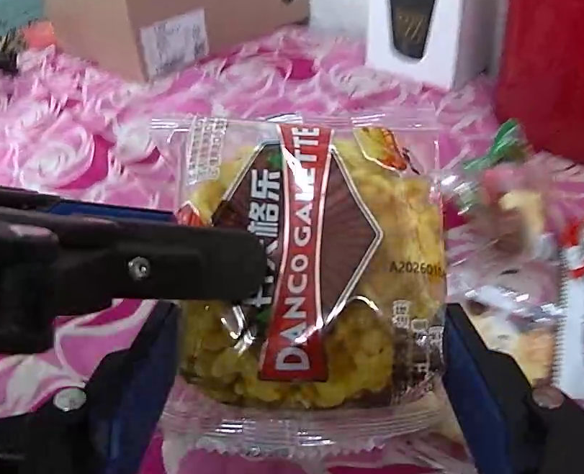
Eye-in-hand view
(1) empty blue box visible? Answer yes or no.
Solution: no
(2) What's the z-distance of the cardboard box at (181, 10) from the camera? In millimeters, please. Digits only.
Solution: 409
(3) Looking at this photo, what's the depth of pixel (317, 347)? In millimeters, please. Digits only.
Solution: 112
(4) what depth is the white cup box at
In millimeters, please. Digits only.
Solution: 335
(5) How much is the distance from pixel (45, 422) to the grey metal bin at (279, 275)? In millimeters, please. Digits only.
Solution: can't see any grey metal bin
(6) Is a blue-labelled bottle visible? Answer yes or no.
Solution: no
